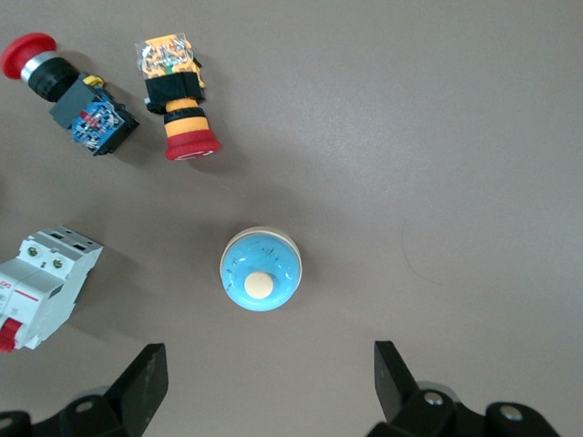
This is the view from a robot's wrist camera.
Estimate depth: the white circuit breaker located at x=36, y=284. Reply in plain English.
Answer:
The estimated depth of the white circuit breaker located at x=36, y=284 from the camera is 224 mm.
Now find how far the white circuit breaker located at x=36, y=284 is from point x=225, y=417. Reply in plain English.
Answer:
Going straight from point x=225, y=417 to the white circuit breaker located at x=36, y=284 covers 194 mm.
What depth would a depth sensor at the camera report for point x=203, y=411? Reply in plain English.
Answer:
From where the picture was taken, point x=203, y=411 is about 313 mm away.
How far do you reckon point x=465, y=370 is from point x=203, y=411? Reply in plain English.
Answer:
The straight-line distance between point x=465, y=370 and point x=203, y=411 is 237 mm.
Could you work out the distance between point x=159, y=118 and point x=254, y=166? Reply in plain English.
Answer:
A straight line from point x=159, y=118 to point x=254, y=166 would be 77 mm long.
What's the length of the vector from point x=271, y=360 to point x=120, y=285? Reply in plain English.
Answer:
Measured in 3D, the distance from point x=271, y=360 to point x=120, y=285 is 141 mm.
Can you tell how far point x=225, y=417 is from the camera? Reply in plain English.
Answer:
The depth of point x=225, y=417 is 315 mm.
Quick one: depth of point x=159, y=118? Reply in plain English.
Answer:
Measured from the camera, point x=159, y=118 is 258 mm away.
